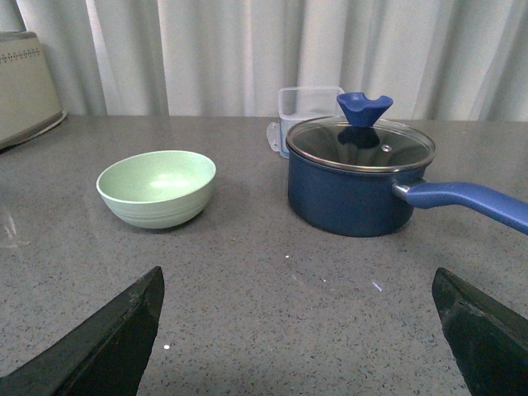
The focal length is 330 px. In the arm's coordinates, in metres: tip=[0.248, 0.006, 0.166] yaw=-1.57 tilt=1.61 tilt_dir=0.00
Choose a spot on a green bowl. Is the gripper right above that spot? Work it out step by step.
Green bowl: pixel (157, 188)
Going straight down, the gripper lands: below the picture
Offset right in the picture ≈ -0.150 m
Offset up in the picture ≈ 0.309 m
Picture right, in the arm's axes = (cos(yaw), sin(yaw)) = (cos(-1.57), sin(-1.57)) = (0.001, -1.000)
Picture up, in the arm's axes = (-sin(yaw), cos(yaw)) = (1.000, 0.001)
Move = offset right × picture right + offset up × picture up = -0.150 × (0.001, -1.000) + 0.309 × (1.000, 0.001) = (0.309, 0.150) m
New position = tip + move = (0.248, 0.006) + (0.309, 0.150) = (0.557, 0.156) m
Distance to move = √(0.309² + 0.150²) = 0.343 m
Lined up (within 0.02 m)? 0.343 ≥ 0.02, so no
